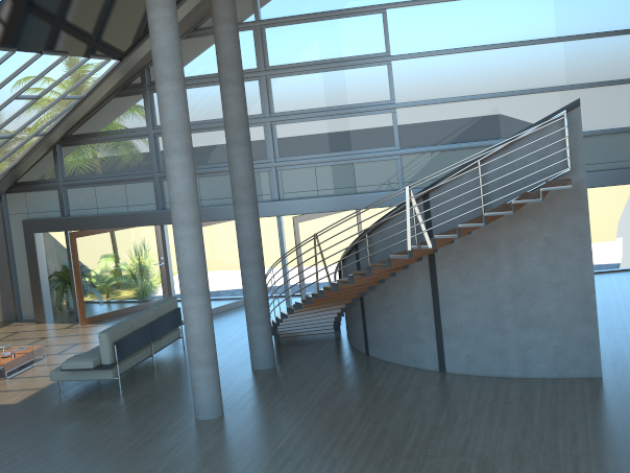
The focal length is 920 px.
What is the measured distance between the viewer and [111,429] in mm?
12191

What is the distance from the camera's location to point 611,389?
1156 cm

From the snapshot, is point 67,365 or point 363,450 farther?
point 67,365

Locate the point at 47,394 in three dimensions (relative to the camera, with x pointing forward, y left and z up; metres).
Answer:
(14.32, 4.10, -2.41)

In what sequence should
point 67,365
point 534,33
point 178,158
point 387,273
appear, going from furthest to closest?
1. point 534,33
2. point 67,365
3. point 387,273
4. point 178,158

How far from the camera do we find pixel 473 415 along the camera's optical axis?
11.2m

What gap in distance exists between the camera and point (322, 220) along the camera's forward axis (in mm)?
18325

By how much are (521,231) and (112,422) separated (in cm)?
600

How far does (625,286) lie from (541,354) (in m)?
6.05

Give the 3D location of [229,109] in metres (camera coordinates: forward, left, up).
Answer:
(13.92, 1.28, 1.92)

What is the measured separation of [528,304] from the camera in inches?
483

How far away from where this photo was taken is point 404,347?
1364cm

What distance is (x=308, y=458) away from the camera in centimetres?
1034

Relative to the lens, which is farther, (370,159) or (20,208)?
(20,208)

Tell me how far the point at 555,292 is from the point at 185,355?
6663 millimetres

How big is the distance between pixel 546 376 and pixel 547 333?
0.58 metres

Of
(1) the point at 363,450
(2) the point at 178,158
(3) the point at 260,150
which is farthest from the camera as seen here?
(3) the point at 260,150

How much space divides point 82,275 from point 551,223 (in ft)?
36.0

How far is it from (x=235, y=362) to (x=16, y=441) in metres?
3.90

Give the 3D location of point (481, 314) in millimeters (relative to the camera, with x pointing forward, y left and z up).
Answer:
(12606, -2264, -1062)

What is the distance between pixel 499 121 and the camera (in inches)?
677

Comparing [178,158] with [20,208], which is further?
[20,208]

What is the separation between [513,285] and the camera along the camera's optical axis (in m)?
12.3
